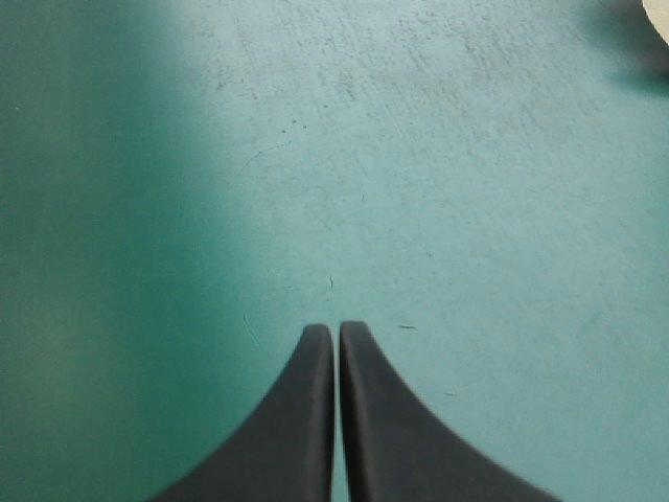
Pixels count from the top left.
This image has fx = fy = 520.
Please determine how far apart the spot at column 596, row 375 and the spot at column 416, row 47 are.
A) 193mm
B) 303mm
B) 303mm
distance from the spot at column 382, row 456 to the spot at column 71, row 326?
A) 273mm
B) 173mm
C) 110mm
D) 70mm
A) 273mm
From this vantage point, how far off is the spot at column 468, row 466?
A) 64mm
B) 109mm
A) 64mm
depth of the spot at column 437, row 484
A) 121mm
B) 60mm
B) 60mm
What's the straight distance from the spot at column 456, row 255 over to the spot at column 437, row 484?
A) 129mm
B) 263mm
B) 263mm
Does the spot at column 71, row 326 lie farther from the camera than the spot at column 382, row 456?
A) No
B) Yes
B) Yes
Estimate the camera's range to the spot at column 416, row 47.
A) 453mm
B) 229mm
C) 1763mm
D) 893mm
A) 453mm
